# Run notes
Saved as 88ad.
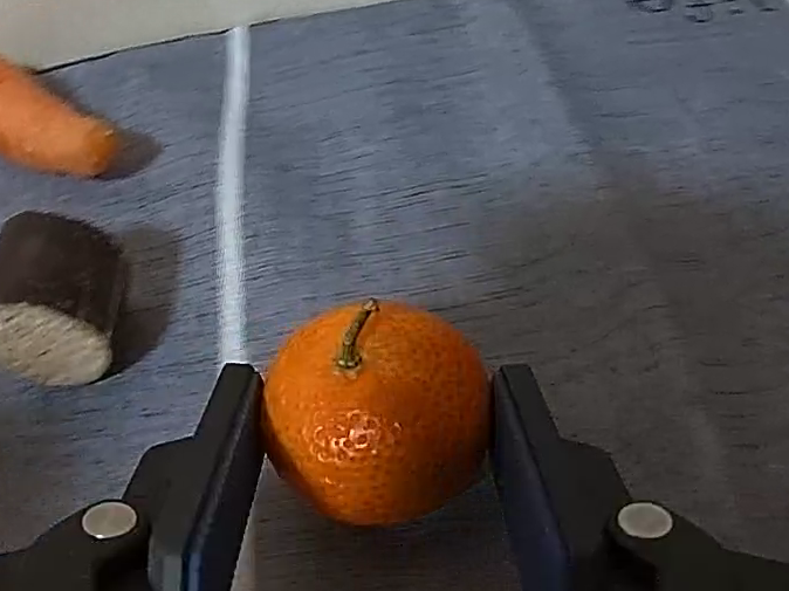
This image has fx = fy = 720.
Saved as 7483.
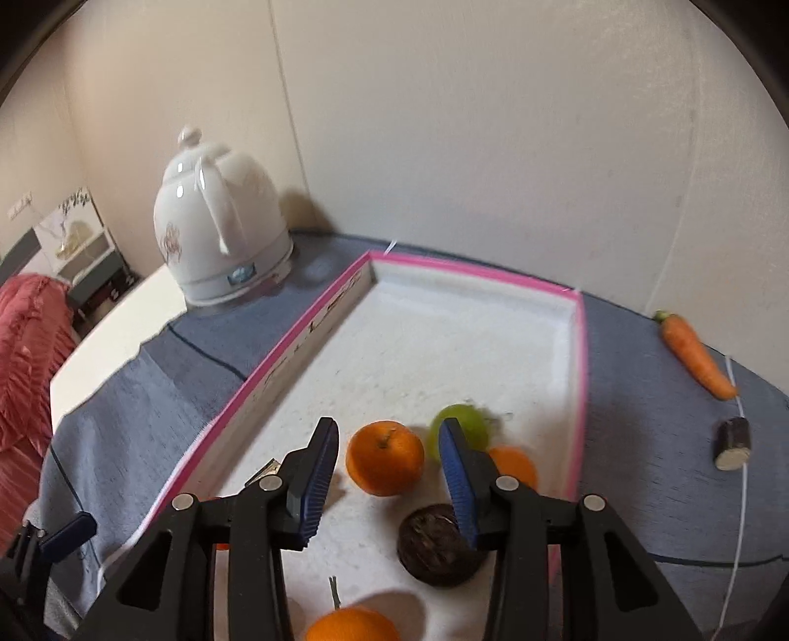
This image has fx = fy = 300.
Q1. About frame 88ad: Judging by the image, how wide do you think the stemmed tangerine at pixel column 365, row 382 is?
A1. My estimate is 36 mm.

